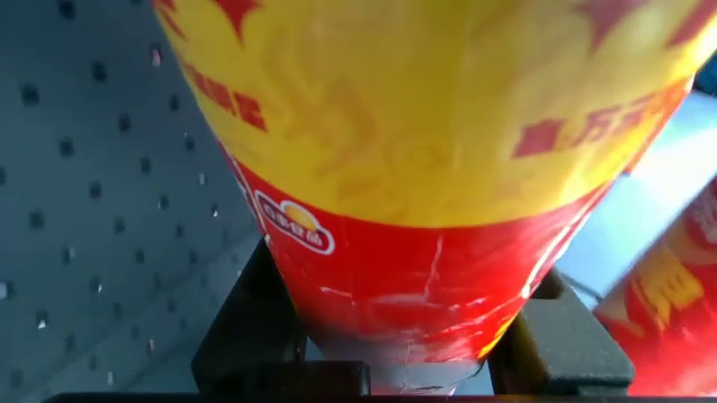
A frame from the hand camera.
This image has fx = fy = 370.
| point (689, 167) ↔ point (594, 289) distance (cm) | 25.9 |
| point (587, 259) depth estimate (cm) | 32.1 |
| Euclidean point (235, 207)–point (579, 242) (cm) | 30.2 |
